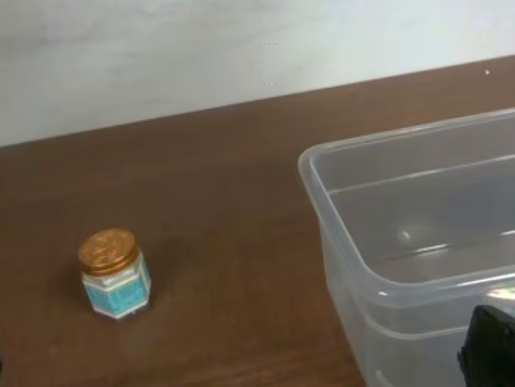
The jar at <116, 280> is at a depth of 0.315 m.
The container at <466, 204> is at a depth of 0.333 m.
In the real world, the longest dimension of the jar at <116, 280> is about 0.059 m.
